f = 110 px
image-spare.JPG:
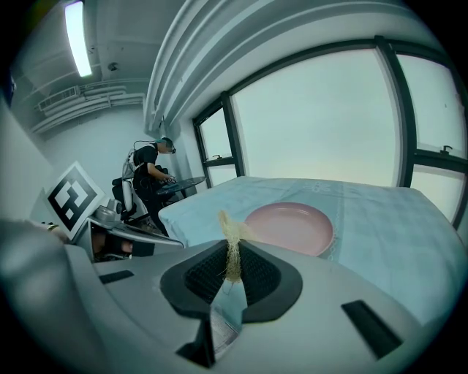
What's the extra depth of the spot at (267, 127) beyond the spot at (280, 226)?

Just about 73.5 centimetres.

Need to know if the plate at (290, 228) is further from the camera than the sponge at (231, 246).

Yes

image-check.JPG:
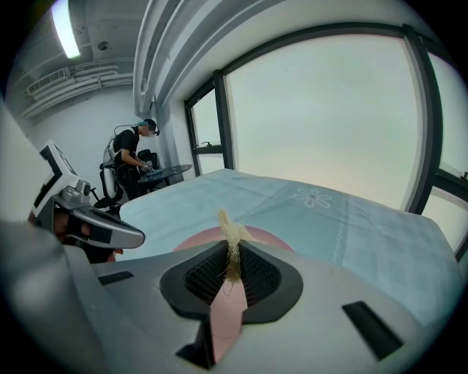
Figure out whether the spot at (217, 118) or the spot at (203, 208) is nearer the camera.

The spot at (203, 208) is in front.

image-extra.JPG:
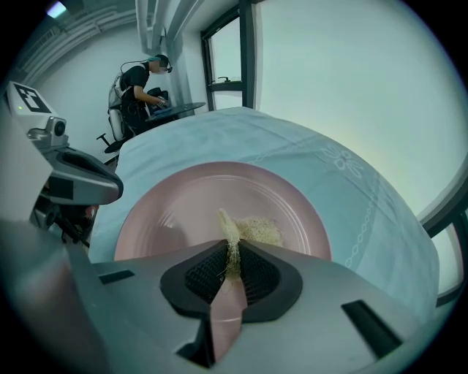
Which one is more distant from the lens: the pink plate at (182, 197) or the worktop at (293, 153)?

It would be the worktop.

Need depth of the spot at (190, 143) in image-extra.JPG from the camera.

Roughly 31.0 centimetres from the viewpoint.

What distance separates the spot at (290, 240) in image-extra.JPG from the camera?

I'd say 12.7 centimetres.

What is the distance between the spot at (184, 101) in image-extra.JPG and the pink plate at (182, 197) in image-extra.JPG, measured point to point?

Straight line: 228.0 centimetres.

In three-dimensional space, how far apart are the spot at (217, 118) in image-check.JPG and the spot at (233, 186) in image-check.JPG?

approx 95.4 centimetres

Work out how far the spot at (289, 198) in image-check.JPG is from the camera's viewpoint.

The camera is 39.8 centimetres from the spot at (289, 198) in image-check.JPG.

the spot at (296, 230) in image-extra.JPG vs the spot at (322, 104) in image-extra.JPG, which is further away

It's the spot at (322, 104) in image-extra.JPG.

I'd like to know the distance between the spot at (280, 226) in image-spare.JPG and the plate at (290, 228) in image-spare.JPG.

About 3.3 centimetres.

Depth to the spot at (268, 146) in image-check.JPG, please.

Around 92.2 centimetres.

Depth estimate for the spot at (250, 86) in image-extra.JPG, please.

About 81.0 centimetres.

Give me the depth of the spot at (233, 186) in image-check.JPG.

56.9 centimetres or so.

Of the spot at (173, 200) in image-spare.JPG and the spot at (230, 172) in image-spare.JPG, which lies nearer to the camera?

It's the spot at (230, 172) in image-spare.JPG.

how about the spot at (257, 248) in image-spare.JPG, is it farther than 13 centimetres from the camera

No

